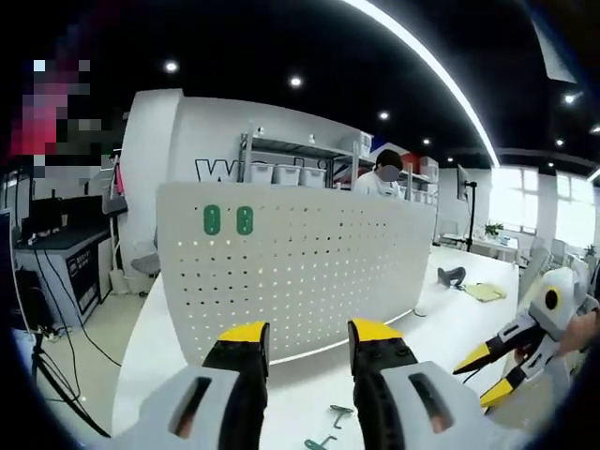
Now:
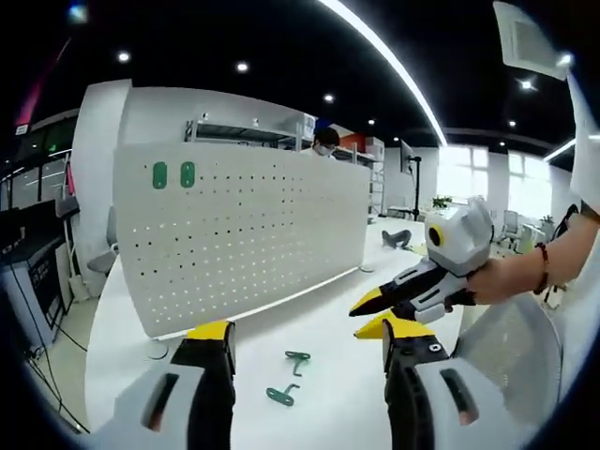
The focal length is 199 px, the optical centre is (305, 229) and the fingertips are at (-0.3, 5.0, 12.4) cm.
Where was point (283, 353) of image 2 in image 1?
[327, 406]
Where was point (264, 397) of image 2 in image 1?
[300, 446]
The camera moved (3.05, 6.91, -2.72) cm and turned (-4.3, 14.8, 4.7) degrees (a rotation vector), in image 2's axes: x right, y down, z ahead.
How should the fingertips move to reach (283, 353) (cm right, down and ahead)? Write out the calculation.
Same point in image 1: (327, 406)
Lens distortion: too large to triangulate
Depth by eye ~ 31.0 cm
Right of the camera ~ -3.9 cm
Down from the camera ~ 22.7 cm
From the fingertips = (right, down, depth) - fingertips = (-3.9, 22.7, 31.0) - (-0.3, 5.0, 12.4) = (-3.6, 17.7, 18.6) cm
Between the fingers? no
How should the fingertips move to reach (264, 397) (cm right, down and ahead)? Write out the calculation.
Same point in image 1: (300, 446)
Lens distortion: too large to triangulate
Depth by eye ~ 21.0 cm
Right of the camera ~ -6.0 cm
Down from the camera ~ 24.9 cm
From the fingertips = (right, down, depth) - fingertips = (-6.0, 24.9, 21.0) - (-0.3, 5.0, 12.4) = (-5.7, 19.9, 8.6) cm
Between the fingers? no
